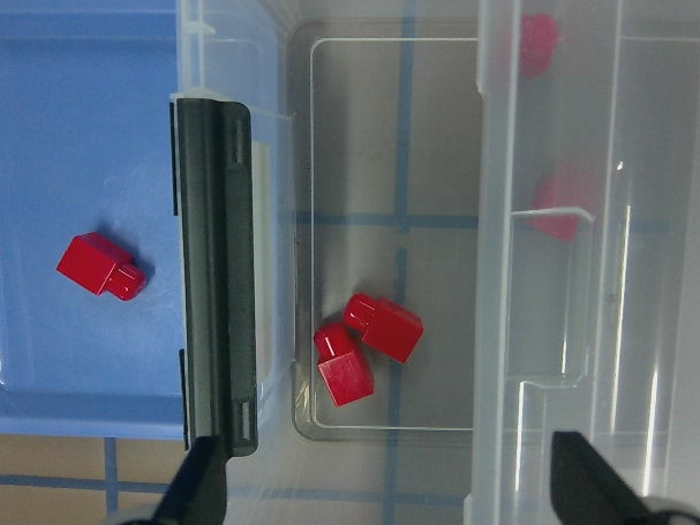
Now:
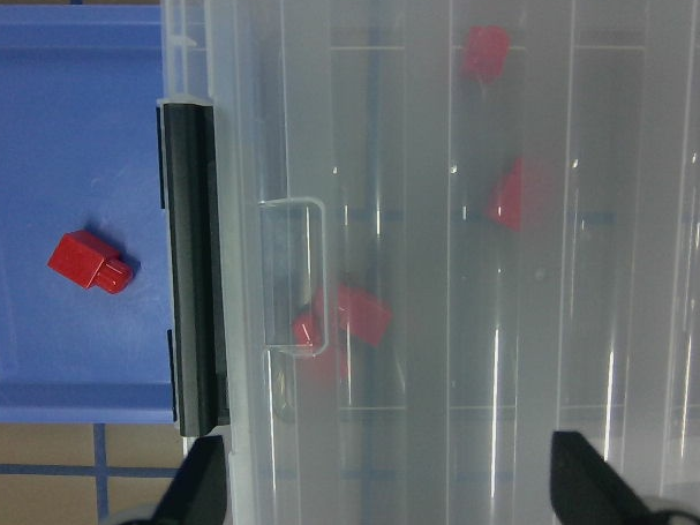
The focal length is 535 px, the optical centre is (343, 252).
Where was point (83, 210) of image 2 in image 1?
[95, 211]
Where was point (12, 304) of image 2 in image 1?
[20, 308]
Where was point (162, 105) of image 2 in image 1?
[175, 100]
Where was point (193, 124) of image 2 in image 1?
[209, 121]
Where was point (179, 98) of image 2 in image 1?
[194, 93]
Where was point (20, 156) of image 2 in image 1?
[29, 153]
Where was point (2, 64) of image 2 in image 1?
[12, 55]
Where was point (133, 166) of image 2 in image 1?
[147, 165]
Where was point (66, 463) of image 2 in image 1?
[75, 476]
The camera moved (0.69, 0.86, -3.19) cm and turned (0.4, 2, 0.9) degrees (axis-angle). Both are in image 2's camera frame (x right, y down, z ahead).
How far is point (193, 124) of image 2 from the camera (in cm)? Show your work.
Same point in image 1: (209, 121)
Lens distortion: small
Corrected for the turn = (209, 121) rotated by (-0.4, -2, -0.9) degrees = (187, 126)
Disparity in x = 187 - 193 = -6 px, too small to triangulate
Depth ≈ 26.8 cm
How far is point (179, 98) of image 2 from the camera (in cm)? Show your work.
Same point in image 1: (194, 93)
Lens distortion: small
Corrected for the turn = (194, 93) rotated by (-0.4, -2, -0.9) degrees = (172, 98)
Disparity in x = 172 - 179 = -7 px, too small to triangulate
Depth ≈ 26.9 cm
